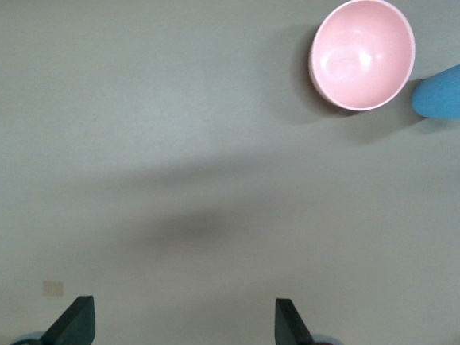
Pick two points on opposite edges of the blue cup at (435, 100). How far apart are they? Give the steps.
True size: about 5.6 cm
Endpoints: (435, 75), (435, 117)
Apparent size = 117 - 75 = 42 px
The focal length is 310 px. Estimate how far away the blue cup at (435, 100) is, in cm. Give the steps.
Depth = focal length * true size / apparent size = 310 * 5.6 / 42 = 41.3 cm
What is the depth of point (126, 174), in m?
0.447
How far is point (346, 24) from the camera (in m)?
0.407
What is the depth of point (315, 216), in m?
0.477
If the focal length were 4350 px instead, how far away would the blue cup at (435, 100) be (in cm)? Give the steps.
Depth = focal length * true size / apparent size = 4350 * 5.6 / 42 = 580.0 cm
